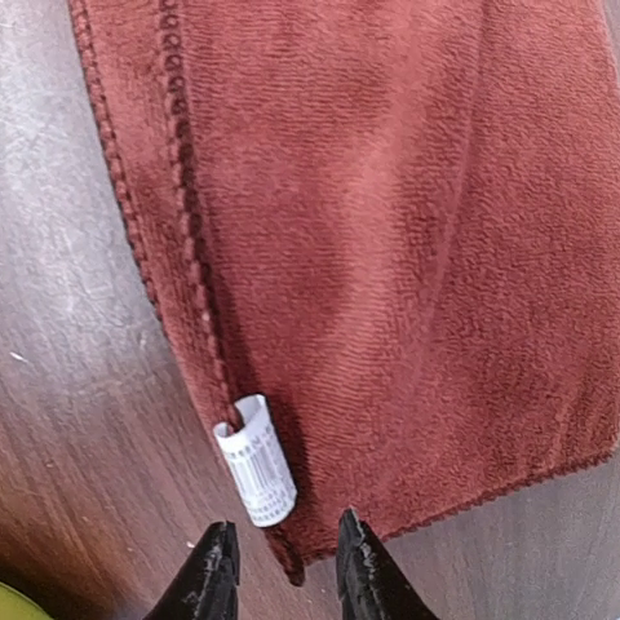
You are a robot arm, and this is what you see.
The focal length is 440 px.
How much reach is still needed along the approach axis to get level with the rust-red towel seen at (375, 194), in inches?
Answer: Approximately 1.6in.
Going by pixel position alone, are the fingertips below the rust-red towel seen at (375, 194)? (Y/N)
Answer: Y.
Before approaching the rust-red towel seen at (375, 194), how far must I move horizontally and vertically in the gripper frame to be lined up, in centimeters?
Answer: 2.0cm right; 7.1cm up.
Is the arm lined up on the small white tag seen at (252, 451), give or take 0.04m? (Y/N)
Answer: Y.
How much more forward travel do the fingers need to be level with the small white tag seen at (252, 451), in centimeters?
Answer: Approximately 1.6cm.
